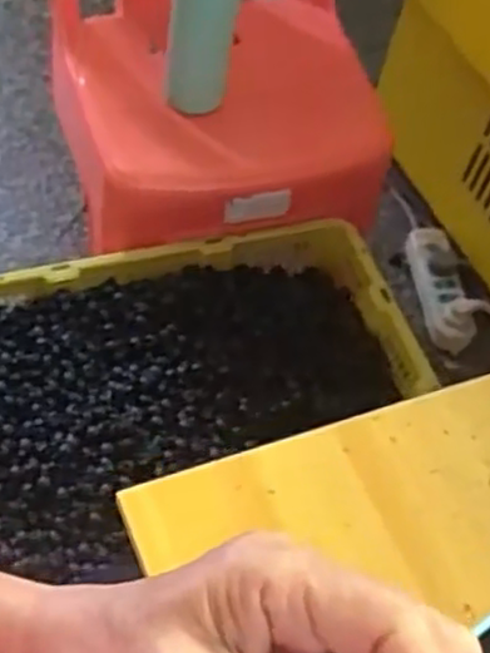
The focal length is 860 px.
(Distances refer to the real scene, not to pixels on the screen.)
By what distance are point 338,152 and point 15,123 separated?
2.021 ft

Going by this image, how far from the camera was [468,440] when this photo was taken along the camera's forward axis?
45.6cm

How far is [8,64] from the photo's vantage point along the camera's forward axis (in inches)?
54.93

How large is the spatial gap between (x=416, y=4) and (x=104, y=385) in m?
0.751

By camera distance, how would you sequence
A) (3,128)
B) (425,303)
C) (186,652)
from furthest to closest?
1. (3,128)
2. (425,303)
3. (186,652)

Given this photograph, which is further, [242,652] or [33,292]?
[33,292]

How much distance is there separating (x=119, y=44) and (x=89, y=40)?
0.045 m

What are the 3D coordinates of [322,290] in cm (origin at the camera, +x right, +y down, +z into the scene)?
(8.6, -4.0, 99.0)

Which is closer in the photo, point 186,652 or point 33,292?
point 186,652

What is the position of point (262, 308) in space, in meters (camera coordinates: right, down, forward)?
(0.018, -0.018, 0.913)

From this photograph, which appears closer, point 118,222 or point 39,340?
point 39,340

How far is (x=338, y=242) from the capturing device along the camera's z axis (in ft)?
3.125

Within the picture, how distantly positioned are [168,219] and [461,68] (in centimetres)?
57.6

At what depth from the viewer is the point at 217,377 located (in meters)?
0.841

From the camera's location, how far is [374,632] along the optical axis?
0.209 metres

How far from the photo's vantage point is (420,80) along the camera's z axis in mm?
1304

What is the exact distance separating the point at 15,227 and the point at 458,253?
2.004 ft

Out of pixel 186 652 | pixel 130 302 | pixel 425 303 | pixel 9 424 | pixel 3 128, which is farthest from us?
pixel 3 128

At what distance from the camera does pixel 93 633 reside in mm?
234

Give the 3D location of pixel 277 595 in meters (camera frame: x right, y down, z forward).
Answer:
(0.009, 0.070, 0.221)

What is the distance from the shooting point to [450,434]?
0.457 metres

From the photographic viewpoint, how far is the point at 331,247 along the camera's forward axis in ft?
3.141

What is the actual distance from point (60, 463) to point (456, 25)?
2.768ft
